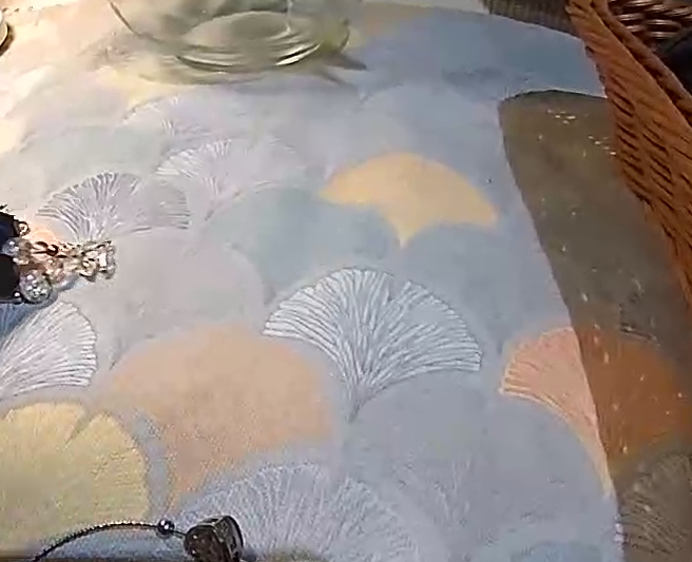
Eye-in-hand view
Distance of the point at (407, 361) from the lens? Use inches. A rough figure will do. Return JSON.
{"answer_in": 7}
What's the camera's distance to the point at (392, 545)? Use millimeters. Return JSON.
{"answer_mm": 130}
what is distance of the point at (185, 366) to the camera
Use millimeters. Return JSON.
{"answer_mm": 164}
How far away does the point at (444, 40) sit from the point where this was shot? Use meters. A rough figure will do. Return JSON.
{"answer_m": 0.32}
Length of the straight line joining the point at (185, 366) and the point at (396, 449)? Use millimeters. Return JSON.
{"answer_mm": 59}
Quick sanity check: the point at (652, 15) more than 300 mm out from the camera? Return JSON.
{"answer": false}
